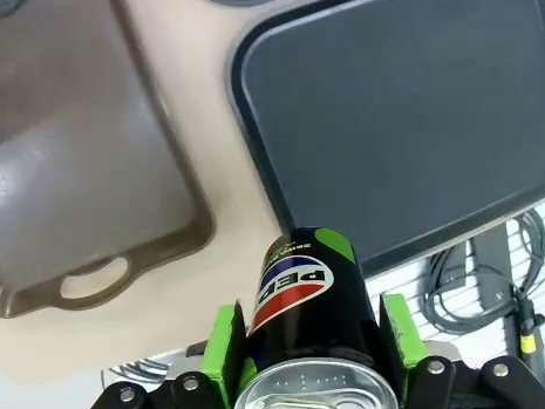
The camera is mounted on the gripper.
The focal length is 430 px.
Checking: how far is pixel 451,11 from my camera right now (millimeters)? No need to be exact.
341
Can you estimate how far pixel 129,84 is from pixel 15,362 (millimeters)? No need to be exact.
371
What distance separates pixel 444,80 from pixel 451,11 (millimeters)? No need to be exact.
67
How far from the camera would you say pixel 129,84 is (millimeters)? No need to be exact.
345
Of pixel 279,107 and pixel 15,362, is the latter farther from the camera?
Yes.
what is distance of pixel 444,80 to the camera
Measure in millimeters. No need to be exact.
362
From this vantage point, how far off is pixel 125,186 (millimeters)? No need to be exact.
373
